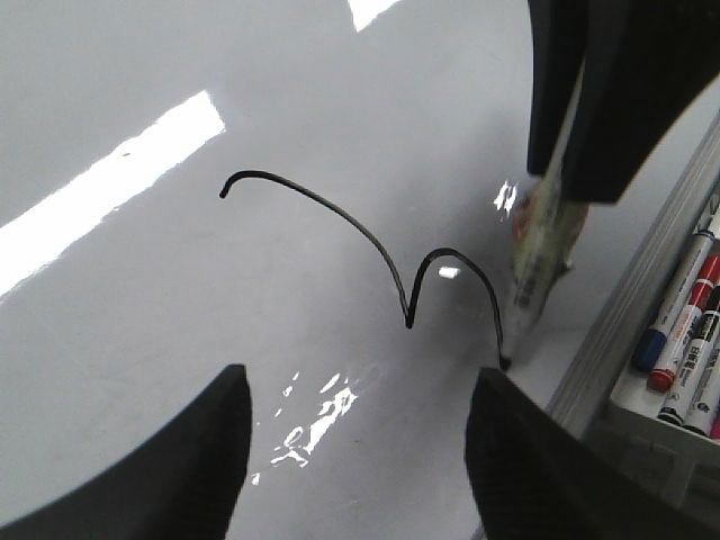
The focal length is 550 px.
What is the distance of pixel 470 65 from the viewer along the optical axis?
1.028ft

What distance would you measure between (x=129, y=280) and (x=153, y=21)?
12.5cm

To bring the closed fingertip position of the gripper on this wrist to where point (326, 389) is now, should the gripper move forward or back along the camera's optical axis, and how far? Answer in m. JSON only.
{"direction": "forward", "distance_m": 0.098}

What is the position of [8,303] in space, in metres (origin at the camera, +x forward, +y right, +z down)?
(0.192, -0.121, 0.019)

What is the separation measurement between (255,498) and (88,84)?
17.7 centimetres

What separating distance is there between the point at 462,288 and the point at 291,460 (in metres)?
0.11

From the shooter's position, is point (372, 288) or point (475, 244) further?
point (475, 244)

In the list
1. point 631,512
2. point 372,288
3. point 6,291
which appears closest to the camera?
point 631,512

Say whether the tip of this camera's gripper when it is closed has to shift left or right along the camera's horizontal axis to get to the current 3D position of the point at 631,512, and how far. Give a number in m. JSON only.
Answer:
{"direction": "right", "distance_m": 0.033}

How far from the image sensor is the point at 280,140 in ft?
0.83

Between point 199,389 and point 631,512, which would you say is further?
point 199,389

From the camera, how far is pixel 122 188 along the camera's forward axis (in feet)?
0.72

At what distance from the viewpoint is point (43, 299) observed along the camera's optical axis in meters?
0.20

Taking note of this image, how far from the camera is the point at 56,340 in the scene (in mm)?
192

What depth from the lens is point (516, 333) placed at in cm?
25.1

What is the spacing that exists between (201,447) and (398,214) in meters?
0.19

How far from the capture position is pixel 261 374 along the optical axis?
0.685ft

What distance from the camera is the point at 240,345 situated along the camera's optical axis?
0.691 feet

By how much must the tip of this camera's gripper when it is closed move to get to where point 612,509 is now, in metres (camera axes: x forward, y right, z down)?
(-0.048, 0.031, -0.001)

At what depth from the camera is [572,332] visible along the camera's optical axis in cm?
26.1

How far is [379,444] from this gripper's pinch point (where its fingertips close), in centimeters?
10.4

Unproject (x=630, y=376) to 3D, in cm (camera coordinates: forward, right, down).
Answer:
(42.3, 20.4, 9.7)

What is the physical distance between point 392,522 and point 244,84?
19.5cm

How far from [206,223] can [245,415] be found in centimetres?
13.2

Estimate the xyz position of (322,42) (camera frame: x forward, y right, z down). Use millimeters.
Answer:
(284, -19, -105)

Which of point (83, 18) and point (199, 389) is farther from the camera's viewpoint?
point (83, 18)

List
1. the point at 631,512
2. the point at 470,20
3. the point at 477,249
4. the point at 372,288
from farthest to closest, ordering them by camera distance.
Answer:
the point at 470,20, the point at 477,249, the point at 372,288, the point at 631,512
